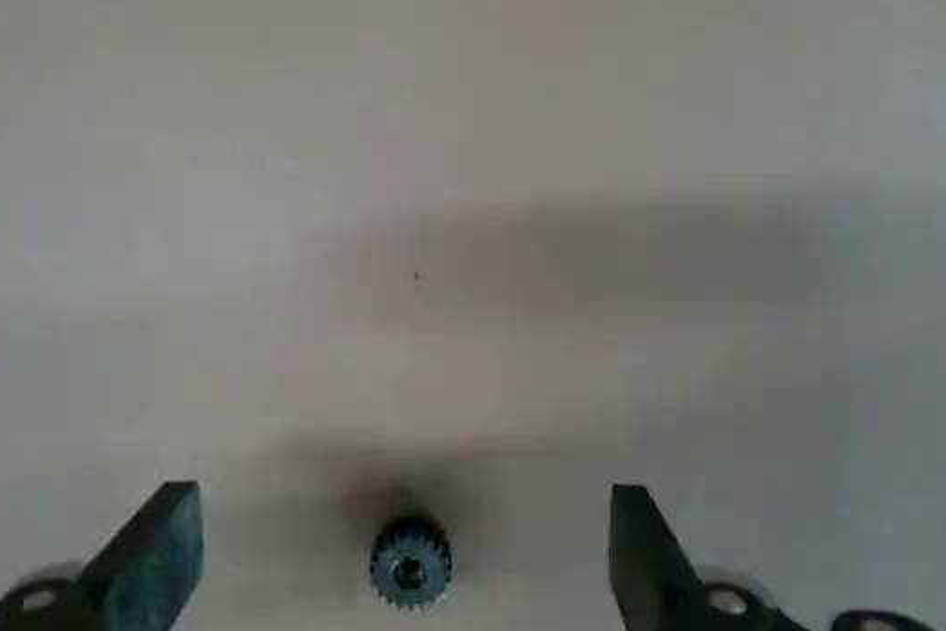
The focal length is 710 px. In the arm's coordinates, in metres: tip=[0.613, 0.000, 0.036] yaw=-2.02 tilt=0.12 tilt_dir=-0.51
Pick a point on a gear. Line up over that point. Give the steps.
Gear: at (408, 563)
Where the gripper would land: (418, 450)
Gap right in the picture ~ -0.003 m
Gap up in the picture ~ -0.028 m
Picture right, in the arm's axes = (cos(yaw), sin(yaw)) = (cos(-2.02), sin(-2.02)) = (-0.434, -0.901)
Picture up, in the arm's axes = (-sin(yaw), cos(yaw)) = (0.901, -0.434)
Move = gap right * picture right + gap up * picture up = -0.003 * (-0.434, -0.901) + (-0.028) * (0.901, -0.434) = (-0.024, 0.015) m
New position = tip + move = (0.613, 0.000) + (-0.024, 0.015) = (0.589, 0.015) m
Distance to move = sqrt((-0.024)**2 + 0.015**2) = 0.028 m
Lined up before the move (within 0.02 m)? 0.028 >= 0.02, so no
